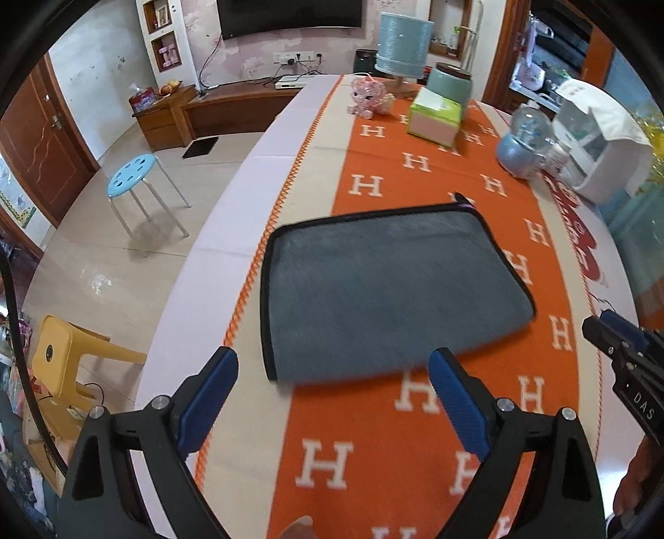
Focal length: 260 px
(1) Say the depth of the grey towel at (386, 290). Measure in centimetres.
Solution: 25.6 cm
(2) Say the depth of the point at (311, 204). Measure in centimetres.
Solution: 33.1 cm
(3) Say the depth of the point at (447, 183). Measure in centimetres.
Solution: 35.9 cm
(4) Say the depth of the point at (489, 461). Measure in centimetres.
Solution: 4.6 cm
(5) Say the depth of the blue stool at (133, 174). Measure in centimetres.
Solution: 86.9 cm
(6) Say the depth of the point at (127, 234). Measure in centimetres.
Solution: 130.3 cm
